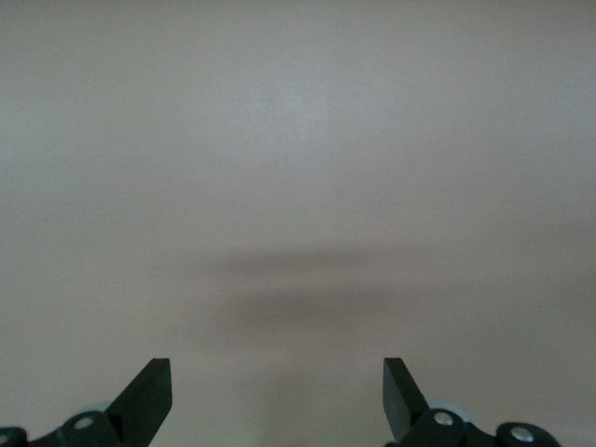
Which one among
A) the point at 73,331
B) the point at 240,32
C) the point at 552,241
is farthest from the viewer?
the point at 73,331

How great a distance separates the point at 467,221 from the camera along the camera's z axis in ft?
1.988

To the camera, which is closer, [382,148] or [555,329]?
[382,148]

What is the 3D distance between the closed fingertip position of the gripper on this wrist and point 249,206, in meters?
0.460

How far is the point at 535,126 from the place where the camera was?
1.901 feet

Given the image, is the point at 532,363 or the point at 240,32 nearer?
the point at 240,32

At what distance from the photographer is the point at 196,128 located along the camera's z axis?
1.931ft

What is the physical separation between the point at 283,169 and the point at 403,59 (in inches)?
10.12

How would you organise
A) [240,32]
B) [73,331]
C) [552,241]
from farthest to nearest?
[73,331], [552,241], [240,32]

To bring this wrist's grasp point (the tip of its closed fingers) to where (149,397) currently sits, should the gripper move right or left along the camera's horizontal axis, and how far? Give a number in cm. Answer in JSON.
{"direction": "left", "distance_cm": 4.5}

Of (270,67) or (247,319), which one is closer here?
(270,67)

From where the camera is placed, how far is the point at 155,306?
0.639m

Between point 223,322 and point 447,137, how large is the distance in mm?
494

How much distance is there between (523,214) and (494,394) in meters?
0.332

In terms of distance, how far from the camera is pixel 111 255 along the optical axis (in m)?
0.625

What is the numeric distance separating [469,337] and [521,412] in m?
0.181

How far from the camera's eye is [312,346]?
0.646 m

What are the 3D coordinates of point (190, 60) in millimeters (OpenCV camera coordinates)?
(-176, -266, 572)

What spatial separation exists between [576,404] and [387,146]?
1.922ft

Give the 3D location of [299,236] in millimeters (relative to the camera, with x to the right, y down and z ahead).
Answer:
(-3, 14, 614)

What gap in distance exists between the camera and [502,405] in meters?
0.658

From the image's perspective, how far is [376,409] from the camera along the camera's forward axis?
662 millimetres

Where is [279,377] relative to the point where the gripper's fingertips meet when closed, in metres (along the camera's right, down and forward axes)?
(-0.028, 0.212, 0.492)

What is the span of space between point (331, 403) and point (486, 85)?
609 millimetres

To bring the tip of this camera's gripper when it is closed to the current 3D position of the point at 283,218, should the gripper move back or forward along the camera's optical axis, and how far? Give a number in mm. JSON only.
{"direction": "forward", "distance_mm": 445}

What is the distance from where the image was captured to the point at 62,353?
656 mm

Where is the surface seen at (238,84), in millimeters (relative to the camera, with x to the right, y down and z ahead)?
(-99, -230, 577)
